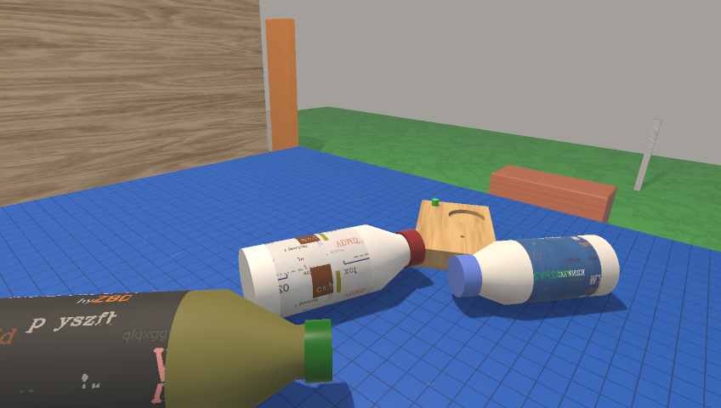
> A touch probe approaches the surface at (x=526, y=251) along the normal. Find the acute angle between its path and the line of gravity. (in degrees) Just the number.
21
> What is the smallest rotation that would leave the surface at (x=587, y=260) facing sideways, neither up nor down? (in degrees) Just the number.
42
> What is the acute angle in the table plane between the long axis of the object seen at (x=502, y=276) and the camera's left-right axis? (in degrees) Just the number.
11
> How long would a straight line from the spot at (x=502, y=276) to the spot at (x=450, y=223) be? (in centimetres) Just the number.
11.9
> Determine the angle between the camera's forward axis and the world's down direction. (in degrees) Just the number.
69
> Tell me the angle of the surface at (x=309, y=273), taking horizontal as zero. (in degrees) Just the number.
59
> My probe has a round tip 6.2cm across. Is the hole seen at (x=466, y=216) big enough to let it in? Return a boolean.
false
